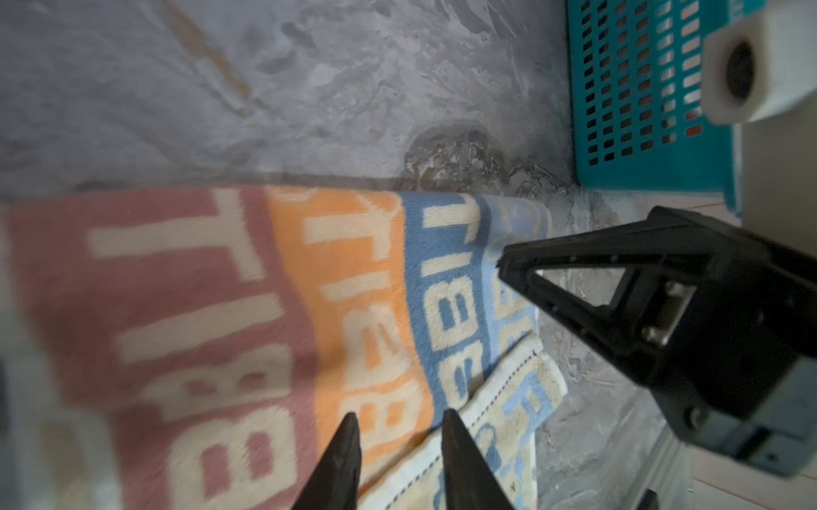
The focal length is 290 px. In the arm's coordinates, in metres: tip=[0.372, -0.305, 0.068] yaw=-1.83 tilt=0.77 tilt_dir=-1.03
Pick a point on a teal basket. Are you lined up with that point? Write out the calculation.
Teal basket: pixel (648, 142)
Spot straight below the gripper: (344, 386)
Gap right in the image ≈ 0.224 m
Gap up in the image ≈ 0.143 m
Image right, in the arm's axes = (cos(yaw), sin(yaw)) = (cos(-1.83), sin(-1.83)) = (-0.256, -0.967)
Image up, in the arm's axes = (-sin(yaw), cos(yaw)) = (0.967, -0.256)
Move = gap right × image right + gap up × image up = 0.224 × (-0.256, -0.967) + 0.143 × (0.967, -0.256) = (0.081, -0.253) m
New position = tip + move = (0.372, -0.305) + (0.081, -0.253) = (0.453, -0.558) m
Length of the move = √(0.081² + (-0.253)²) = 0.266 m
Lined up (within 0.02 m)? 0.266 ≥ 0.02, so no
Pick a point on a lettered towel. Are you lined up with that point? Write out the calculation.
Lettered towel: pixel (211, 317)
Spot straight below the gripper: (344, 386)
Gap right in the image ≈ -0.052 m
Gap up in the image ≈ 0.033 m
Image right, in the arm's axes = (cos(yaw), sin(yaw)) = (cos(-1.83), sin(-1.83)) = (-0.256, -0.967)
Image up, in the arm's axes = (-sin(yaw), cos(yaw)) = (0.967, -0.256)
Move = gap right × image right + gap up × image up = -0.052 × (-0.256, -0.967) + 0.033 × (0.967, -0.256) = (0.045, 0.042) m
New position = tip + move = (0.372, -0.305) + (0.045, 0.042) = (0.417, -0.263) m
Length of the move = √(0.045² + 0.042²) = 0.062 m
Lined up (within 0.02 m)? 0.062 ≥ 0.02, so no
